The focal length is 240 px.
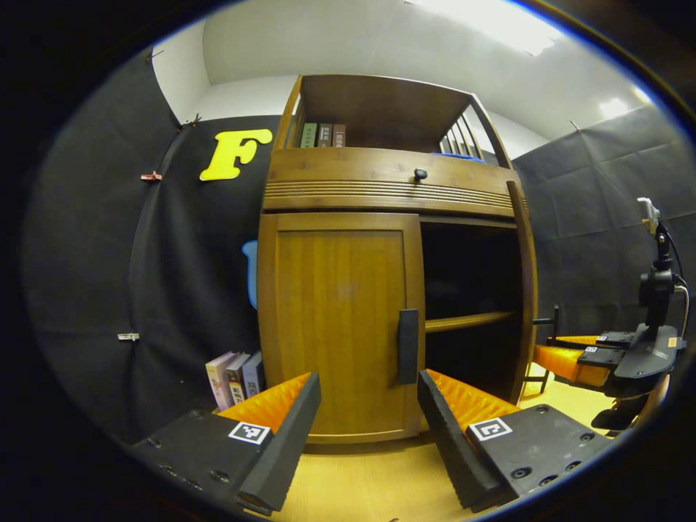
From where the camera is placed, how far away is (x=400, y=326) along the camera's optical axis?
0.322 meters

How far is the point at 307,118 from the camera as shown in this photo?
70.7cm

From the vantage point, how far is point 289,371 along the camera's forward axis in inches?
13.23

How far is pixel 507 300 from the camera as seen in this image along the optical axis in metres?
0.470

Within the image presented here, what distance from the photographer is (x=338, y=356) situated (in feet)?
1.134

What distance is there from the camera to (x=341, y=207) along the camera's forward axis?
38.4cm

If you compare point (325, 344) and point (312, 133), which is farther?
point (312, 133)

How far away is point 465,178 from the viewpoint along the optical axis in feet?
1.324

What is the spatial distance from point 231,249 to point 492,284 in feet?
2.811

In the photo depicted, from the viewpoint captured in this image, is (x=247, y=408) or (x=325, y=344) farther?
(x=325, y=344)

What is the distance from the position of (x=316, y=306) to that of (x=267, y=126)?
0.998 m

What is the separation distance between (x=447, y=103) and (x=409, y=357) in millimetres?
881

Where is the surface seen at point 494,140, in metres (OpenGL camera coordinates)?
(0.406, 0.393, -0.473)

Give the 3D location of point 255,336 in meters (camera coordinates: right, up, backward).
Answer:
(-0.334, -0.301, -0.744)

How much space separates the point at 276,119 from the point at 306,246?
94.2 centimetres

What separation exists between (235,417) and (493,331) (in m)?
0.653

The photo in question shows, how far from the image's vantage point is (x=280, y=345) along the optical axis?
1.113 feet

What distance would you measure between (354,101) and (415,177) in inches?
20.21

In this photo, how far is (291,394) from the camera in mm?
113

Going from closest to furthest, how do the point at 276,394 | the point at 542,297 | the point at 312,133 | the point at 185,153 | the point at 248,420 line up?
the point at 248,420
the point at 276,394
the point at 312,133
the point at 185,153
the point at 542,297

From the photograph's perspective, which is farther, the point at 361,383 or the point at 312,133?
the point at 312,133

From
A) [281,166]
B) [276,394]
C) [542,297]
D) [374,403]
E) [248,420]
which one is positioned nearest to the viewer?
[248,420]

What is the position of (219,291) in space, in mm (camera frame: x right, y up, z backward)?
(-468, -121, -742)
